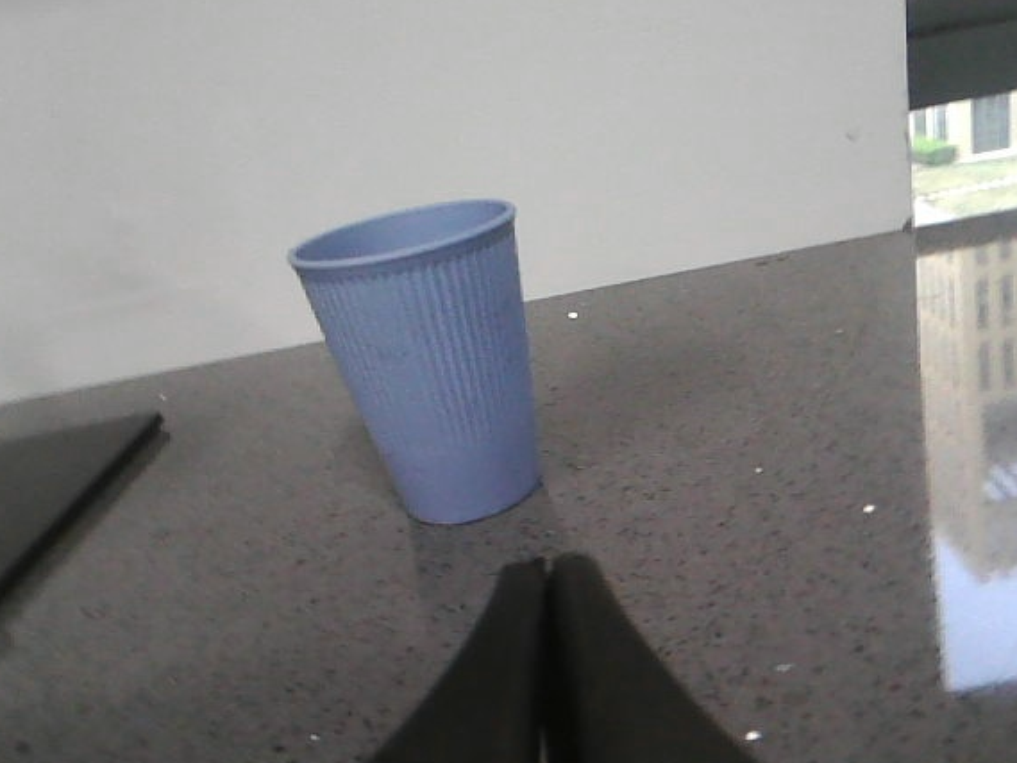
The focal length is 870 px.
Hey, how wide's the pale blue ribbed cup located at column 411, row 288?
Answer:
~2.6in
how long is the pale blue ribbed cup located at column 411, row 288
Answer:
~5.0in
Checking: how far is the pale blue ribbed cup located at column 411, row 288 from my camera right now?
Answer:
~11.2in
